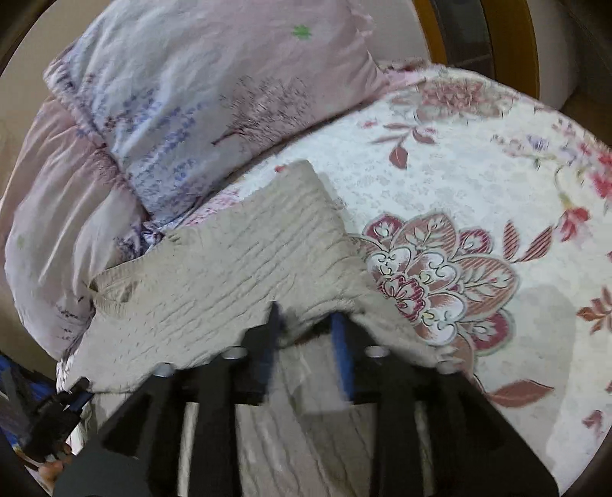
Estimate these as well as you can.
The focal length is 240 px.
Prompt: How far is the sweater at <214, 275> from where the picture was taken?
Response: The camera is 186 mm from the sweater at <214, 275>.

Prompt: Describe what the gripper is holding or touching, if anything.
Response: The gripper's fingers appear to be at a fold of the beige garment on the bed.

Prompt: Depth ordering question: the spot at pixel <347, 290> in front of the spot at pixel <306, 283> relative to the camera?
Response: Yes.

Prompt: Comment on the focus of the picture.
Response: The picture is somewhat soft, with the dark gripper in the foreground looking blurry.

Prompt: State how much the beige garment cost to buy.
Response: I can't tell what it cost from the photo.

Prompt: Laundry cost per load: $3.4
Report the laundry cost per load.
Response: $3.4 per load

